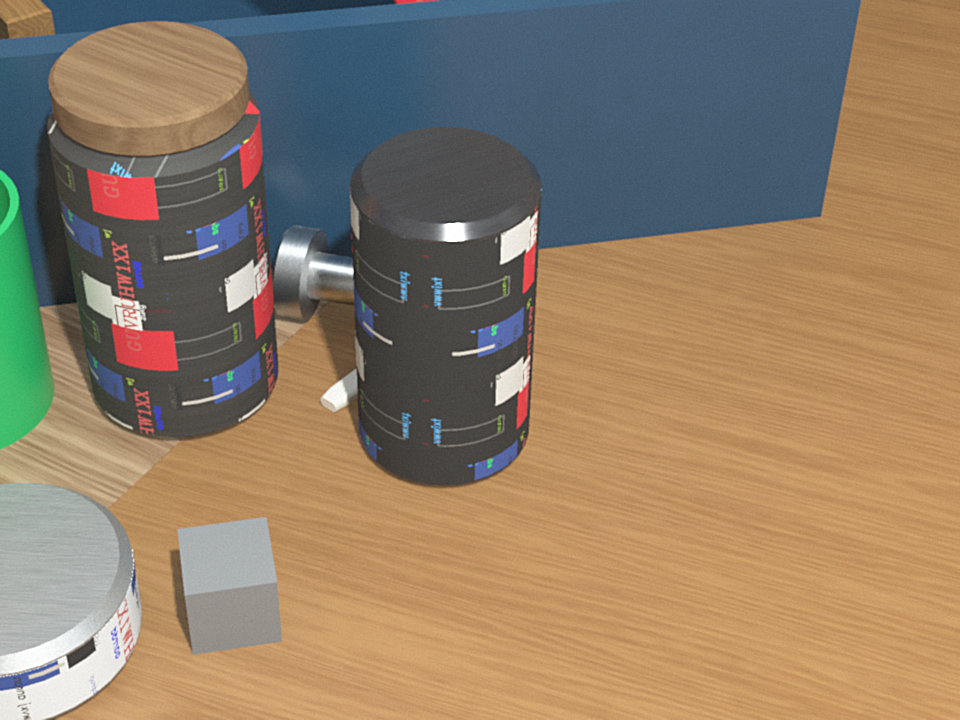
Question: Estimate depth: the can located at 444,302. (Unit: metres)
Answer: 0.582 meters

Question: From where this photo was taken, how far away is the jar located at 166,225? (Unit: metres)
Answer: 0.589 meters

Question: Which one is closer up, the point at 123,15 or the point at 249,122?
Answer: The point at 249,122

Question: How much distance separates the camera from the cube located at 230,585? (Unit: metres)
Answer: 0.566 meters

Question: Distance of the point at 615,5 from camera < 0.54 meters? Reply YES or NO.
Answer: NO

